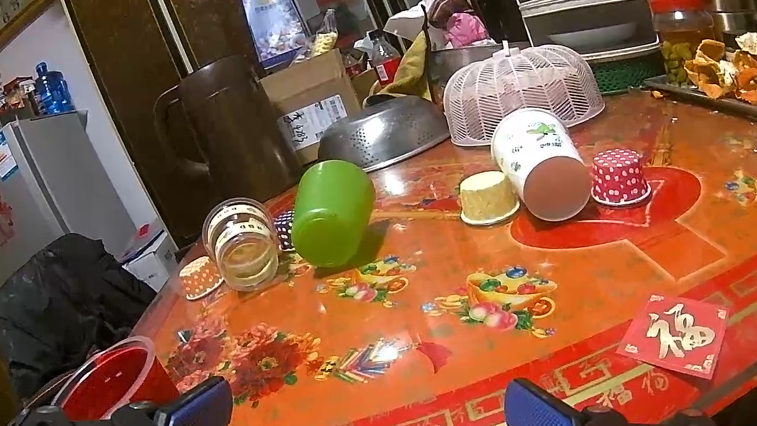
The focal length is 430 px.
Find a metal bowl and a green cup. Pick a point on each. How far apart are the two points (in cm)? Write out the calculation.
Metal bowl: pixel (389, 132), depth ≈ 60.8 cm
Green cup: pixel (334, 202), depth ≈ 34.0 cm
Difference in the image plane ≈ 16.4 cm
Depth difference = 60.8 - 34.0 = 26.8 cm
Straight-line distance = √(difference in the image plane² + depth difference²) = √(16.4² + 26.8²) = 31.4 cm
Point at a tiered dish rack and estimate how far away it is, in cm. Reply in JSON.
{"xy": [606, 23], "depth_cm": 50.8}
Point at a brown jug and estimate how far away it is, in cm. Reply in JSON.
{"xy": [229, 111], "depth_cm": 65.0}
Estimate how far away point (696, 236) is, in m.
0.215
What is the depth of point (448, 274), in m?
0.292
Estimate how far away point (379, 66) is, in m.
0.793
